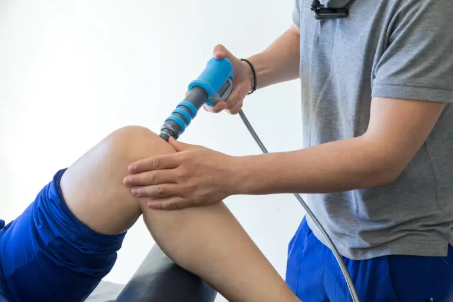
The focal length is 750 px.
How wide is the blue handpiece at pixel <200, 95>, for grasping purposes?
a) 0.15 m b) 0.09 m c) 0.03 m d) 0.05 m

d) 0.05 m

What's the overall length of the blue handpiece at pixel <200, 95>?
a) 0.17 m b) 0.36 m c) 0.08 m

a) 0.17 m

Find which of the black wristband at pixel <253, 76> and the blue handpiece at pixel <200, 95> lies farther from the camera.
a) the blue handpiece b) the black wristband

b) the black wristband

